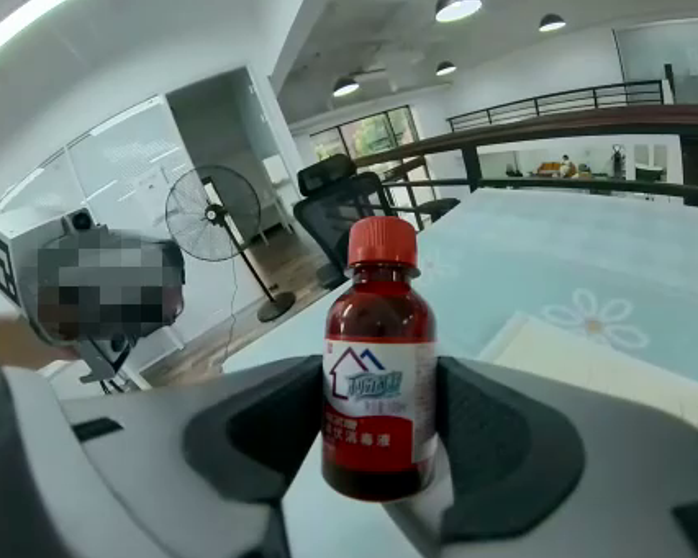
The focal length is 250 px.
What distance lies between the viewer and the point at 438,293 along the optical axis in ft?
1.610

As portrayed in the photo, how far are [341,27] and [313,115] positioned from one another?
184.8cm

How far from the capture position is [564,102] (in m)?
3.330

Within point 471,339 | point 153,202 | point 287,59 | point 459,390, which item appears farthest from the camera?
point 153,202

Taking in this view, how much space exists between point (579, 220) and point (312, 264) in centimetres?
280.9

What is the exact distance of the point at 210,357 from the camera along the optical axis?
2.127 m

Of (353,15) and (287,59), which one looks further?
(353,15)

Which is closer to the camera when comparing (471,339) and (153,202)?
(471,339)

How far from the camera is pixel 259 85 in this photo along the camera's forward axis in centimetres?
206.0

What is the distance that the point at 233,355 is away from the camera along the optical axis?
1.962ft

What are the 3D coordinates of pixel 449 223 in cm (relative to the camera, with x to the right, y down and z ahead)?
(31.1, -16.7, 70.8)

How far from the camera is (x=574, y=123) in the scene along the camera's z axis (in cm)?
45.9

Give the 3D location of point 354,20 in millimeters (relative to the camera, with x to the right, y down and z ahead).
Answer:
(-45, -4551, 2966)

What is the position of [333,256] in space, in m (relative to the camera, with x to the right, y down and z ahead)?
(-0.084, -0.119, 1.313)

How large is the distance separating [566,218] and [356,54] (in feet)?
19.758

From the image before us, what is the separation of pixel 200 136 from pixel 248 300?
291.7 cm

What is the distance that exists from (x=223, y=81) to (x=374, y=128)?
4.436m

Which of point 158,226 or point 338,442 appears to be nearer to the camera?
point 338,442

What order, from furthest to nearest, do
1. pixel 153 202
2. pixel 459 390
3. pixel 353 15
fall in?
pixel 353 15, pixel 153 202, pixel 459 390

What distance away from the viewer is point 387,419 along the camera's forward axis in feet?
0.263

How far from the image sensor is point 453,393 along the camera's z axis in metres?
0.081

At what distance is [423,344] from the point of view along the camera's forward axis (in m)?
0.086

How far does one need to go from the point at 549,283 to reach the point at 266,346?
612 mm
